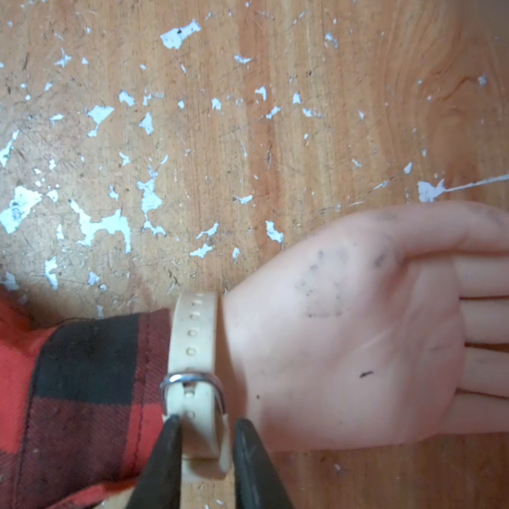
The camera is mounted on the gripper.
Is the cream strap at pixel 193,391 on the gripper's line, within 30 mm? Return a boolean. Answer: true
